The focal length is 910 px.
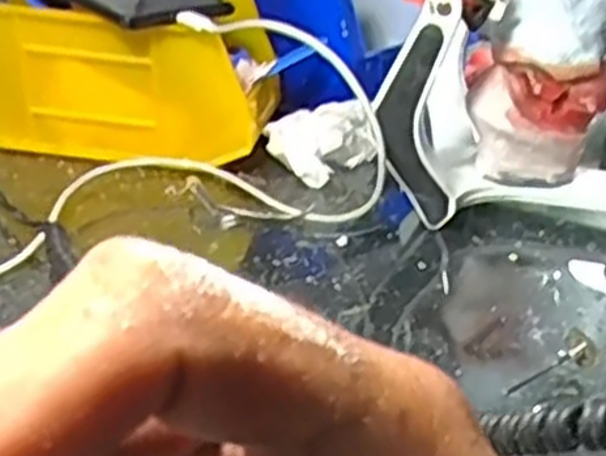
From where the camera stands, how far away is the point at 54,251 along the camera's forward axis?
465 millimetres

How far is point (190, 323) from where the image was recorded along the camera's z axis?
10.4cm

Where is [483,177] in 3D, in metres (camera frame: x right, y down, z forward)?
(0.105, -0.030, 0.527)

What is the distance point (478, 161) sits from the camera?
53.1 centimetres

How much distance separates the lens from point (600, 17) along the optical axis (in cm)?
47.8

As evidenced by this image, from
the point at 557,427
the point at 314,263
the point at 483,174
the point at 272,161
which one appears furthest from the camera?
the point at 272,161

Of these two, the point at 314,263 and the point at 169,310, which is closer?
the point at 169,310

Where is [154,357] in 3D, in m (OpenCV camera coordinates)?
(-0.016, 0.014, 0.102)

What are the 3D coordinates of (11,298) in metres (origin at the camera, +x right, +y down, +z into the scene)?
(-0.132, 0.033, 0.433)

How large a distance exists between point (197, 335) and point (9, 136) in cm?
50.7

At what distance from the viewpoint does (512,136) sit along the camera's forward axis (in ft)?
1.652

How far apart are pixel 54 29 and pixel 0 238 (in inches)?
5.30

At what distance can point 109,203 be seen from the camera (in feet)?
1.733

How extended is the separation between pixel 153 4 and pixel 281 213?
278 mm

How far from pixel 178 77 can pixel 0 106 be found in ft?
0.362

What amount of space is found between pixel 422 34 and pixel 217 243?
152 millimetres

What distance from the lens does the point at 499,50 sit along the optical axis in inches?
19.62

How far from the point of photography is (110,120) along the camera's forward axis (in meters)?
0.566

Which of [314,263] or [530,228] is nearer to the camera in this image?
[314,263]

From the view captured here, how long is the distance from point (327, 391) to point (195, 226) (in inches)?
15.95

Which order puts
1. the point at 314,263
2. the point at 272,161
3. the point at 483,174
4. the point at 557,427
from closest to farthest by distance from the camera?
1. the point at 557,427
2. the point at 314,263
3. the point at 483,174
4. the point at 272,161

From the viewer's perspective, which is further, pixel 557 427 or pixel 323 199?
pixel 323 199

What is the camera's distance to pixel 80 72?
1.828ft
